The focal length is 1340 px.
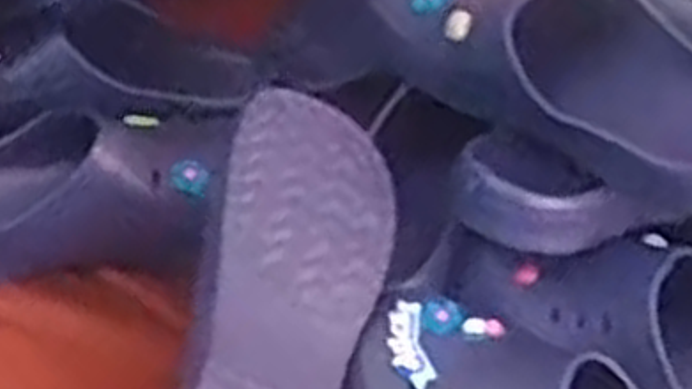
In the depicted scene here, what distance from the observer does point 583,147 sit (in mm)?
810

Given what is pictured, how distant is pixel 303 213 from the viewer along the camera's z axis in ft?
2.680

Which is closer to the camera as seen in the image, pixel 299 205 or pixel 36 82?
pixel 299 205

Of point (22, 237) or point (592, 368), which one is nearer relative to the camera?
point (592, 368)

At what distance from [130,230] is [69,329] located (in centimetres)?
7.7

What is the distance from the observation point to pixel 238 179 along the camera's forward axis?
81.6cm

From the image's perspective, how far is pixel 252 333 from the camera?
0.766 metres

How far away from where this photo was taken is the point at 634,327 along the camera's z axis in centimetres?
79.8

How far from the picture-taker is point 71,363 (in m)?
0.861

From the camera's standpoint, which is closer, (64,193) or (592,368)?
(592,368)

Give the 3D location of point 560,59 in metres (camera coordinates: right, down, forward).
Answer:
(0.126, -0.080, 0.796)

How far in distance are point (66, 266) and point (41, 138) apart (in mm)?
89

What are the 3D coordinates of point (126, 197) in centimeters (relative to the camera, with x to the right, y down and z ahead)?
(-14.6, 0.2, 89.0)

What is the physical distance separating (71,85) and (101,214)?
0.437ft

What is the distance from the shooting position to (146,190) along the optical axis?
89.0 cm

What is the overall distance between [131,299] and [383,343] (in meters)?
0.191

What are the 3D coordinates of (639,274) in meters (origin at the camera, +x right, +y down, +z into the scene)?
(0.179, 0.049, 0.826)

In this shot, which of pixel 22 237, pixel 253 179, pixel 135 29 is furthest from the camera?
pixel 135 29

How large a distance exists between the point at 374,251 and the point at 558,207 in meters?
0.120

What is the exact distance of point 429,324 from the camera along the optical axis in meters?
0.813

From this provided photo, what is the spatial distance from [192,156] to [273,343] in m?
0.190

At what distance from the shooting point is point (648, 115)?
2.585 feet

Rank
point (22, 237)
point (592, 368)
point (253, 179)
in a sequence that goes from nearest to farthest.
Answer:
point (592, 368)
point (253, 179)
point (22, 237)
